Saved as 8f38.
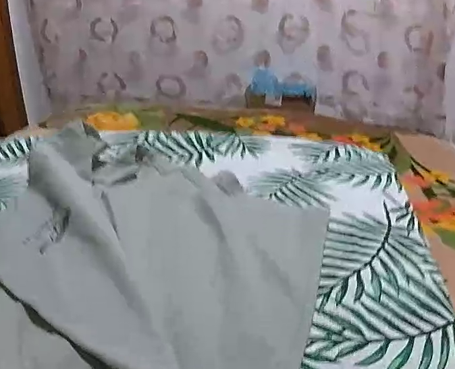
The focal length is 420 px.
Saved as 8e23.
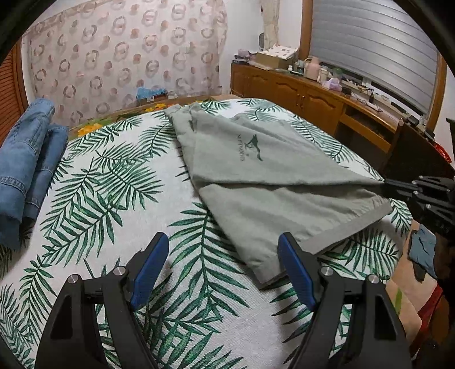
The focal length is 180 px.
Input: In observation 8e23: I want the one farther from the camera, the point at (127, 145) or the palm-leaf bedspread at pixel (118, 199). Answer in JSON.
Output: {"estimate": "point at (127, 145)"}
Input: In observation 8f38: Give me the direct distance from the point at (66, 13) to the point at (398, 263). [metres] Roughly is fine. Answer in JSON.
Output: {"estimate_m": 2.5}
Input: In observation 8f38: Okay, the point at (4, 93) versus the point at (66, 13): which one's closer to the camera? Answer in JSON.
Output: {"estimate": "point at (4, 93)"}
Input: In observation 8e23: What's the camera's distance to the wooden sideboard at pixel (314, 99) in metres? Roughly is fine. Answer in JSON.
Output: {"estimate_m": 1.3}
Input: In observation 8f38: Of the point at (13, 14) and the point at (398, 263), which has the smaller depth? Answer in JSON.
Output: {"estimate": "point at (398, 263)"}
